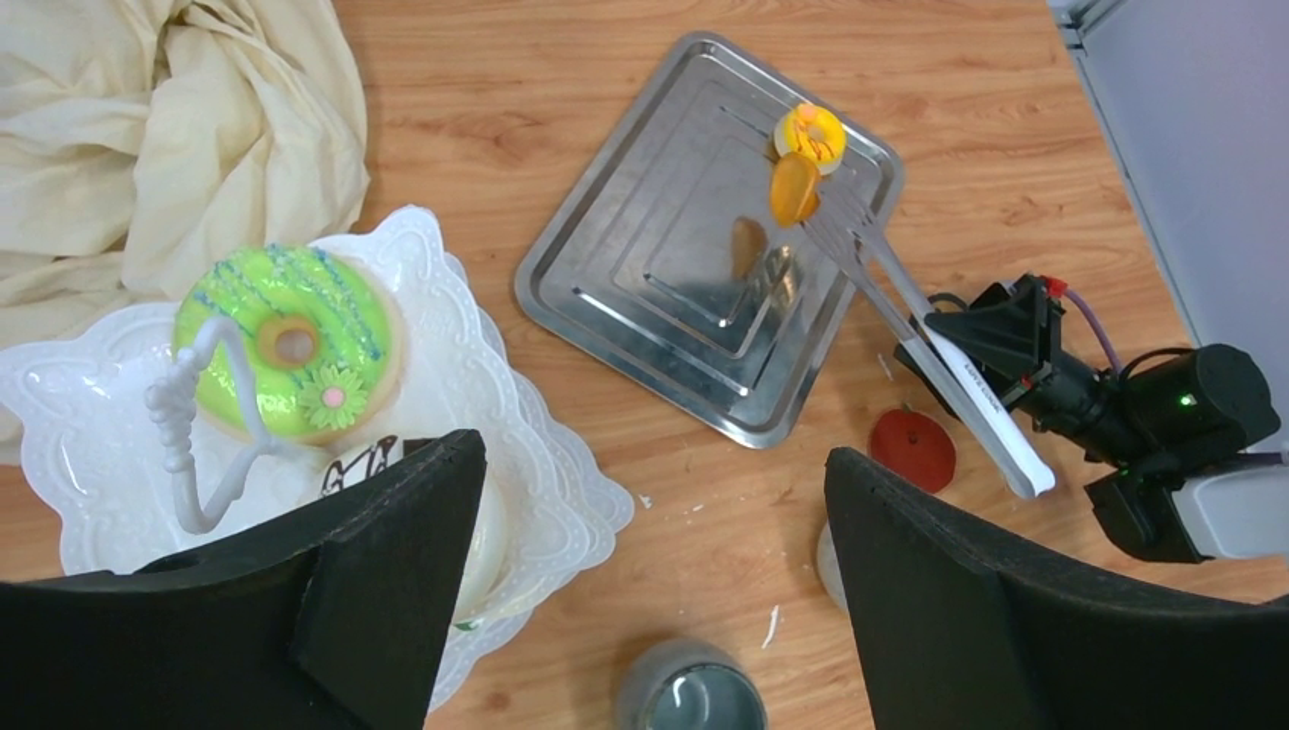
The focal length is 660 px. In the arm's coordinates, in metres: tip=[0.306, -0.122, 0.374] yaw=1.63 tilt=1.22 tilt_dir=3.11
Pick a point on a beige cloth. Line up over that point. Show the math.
Beige cloth: pixel (186, 113)
Where the gripper would land: (545, 552)
Offset right in the image ~ -0.246 m
Offset up in the image ~ 0.244 m
Image right, in the arm's axes = (cos(yaw), sin(yaw)) = (cos(1.63), sin(1.63)) = (-0.059, 0.998)
Image up, in the arm's axes = (-sin(yaw), cos(yaw)) = (-0.998, -0.059)
Move = offset right * image right + offset up * image up = -0.246 * (-0.059, 0.998) + 0.244 * (-0.998, -0.059) = (-0.229, -0.260) m
Target = tip + move = (0.306, -0.122) + (-0.229, -0.260) = (0.077, -0.382) m
Distance to move = sqrt((-0.229)**2 + (-0.260)**2) = 0.346 m
Lined up before moving (within 0.02 m)? 0.346 >= 0.02, so no
